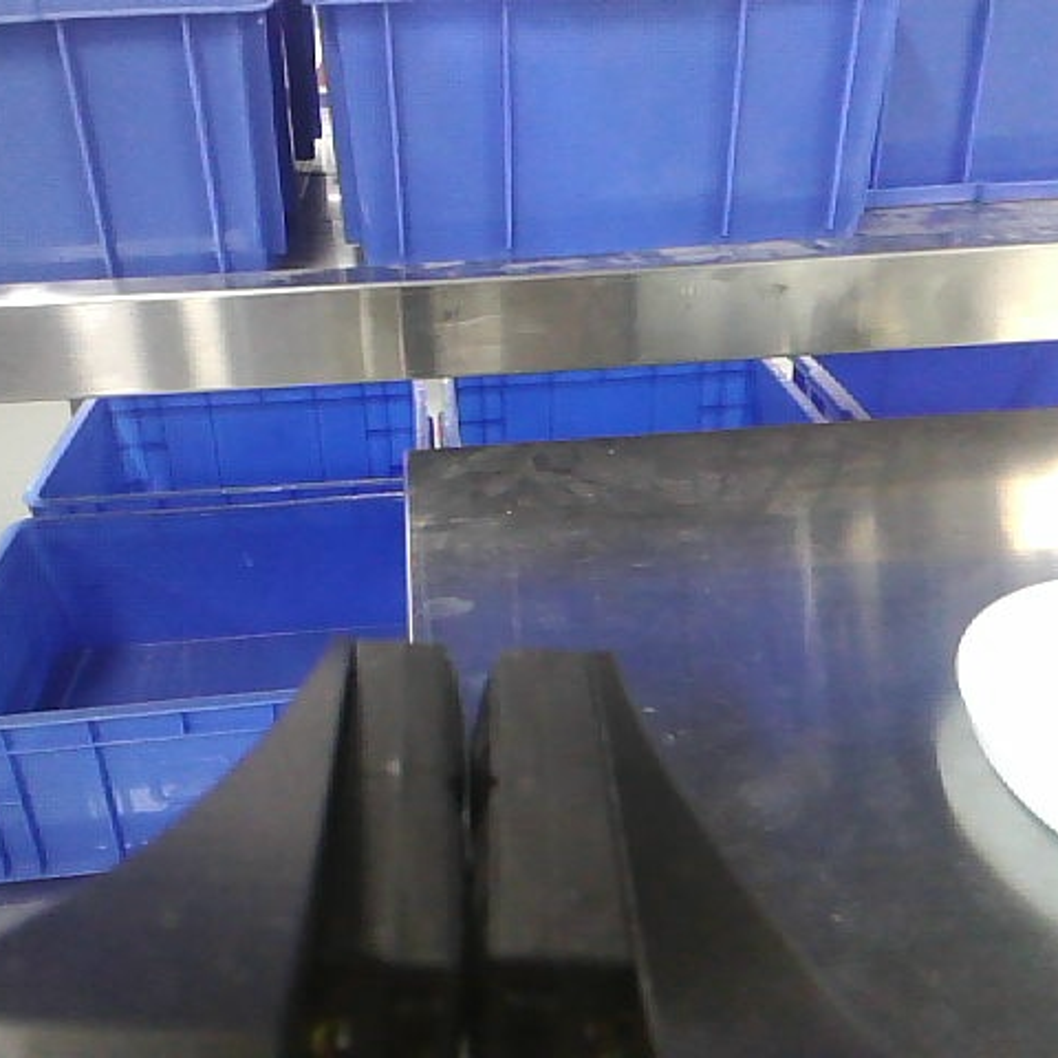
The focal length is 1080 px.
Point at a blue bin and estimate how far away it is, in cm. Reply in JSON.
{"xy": [501, 126], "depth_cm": 62.8}
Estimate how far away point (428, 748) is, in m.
0.100
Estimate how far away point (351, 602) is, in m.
1.198
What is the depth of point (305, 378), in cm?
62.3
